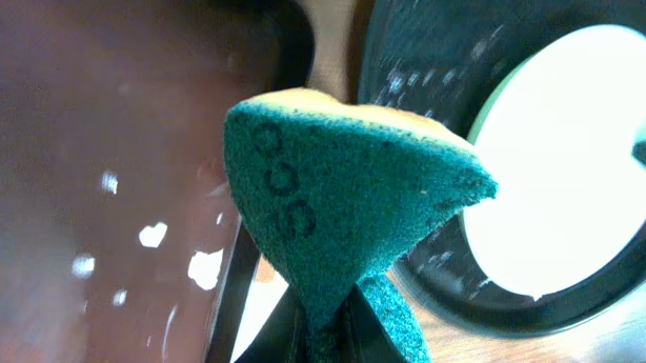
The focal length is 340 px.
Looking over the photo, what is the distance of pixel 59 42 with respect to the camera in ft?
0.486

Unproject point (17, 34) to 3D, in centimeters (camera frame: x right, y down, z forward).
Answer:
(-13.0, -6.3, 14.3)

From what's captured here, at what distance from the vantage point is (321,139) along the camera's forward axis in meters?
0.073

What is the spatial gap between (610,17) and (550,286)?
0.676ft

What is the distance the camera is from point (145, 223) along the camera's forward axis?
0.589 feet

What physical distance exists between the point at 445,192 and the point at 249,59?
132mm

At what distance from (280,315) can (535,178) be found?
239 mm

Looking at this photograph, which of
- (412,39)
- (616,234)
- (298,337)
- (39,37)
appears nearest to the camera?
(298,337)

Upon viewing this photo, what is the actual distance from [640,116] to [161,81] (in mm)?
329

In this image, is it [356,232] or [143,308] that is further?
[143,308]

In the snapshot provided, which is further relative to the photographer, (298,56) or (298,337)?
(298,56)

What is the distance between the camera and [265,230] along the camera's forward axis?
0.082m

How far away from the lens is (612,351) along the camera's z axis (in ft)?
1.180

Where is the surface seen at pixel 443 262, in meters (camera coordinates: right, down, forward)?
(0.085, 0.057, 0.242)

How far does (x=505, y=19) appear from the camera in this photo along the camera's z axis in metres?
0.201

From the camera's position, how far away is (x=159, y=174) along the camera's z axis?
6.89 inches

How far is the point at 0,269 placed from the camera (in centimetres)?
16.5

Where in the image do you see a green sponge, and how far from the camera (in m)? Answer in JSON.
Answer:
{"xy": [341, 189], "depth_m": 0.075}
